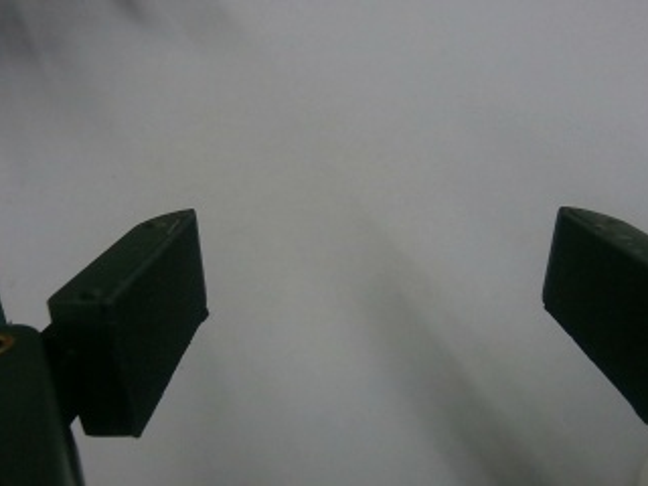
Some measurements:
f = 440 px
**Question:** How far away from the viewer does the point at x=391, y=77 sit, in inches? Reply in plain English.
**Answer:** The camera sees the point at x=391, y=77 at a depth of 9.0 in.

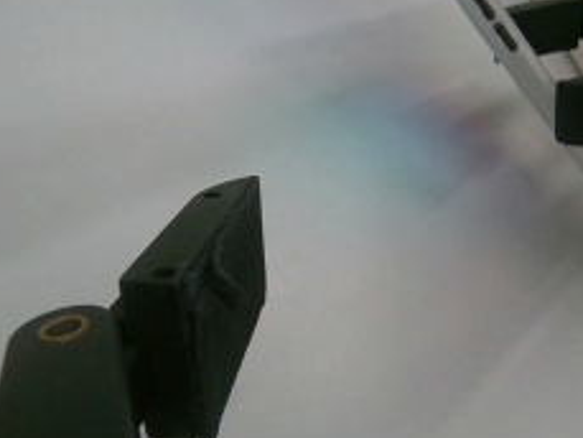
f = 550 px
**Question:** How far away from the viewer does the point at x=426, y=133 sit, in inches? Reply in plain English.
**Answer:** The camera sees the point at x=426, y=133 at a depth of 10.4 in.

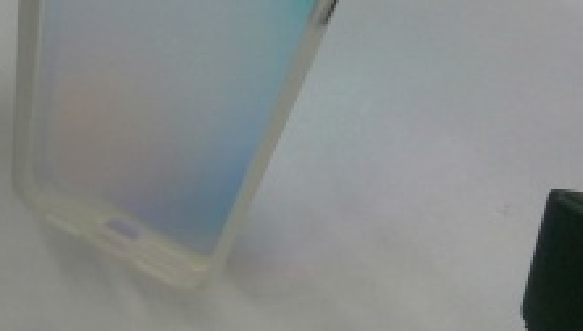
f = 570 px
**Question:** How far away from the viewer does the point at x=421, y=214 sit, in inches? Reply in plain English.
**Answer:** The camera sees the point at x=421, y=214 at a depth of 8.1 in.

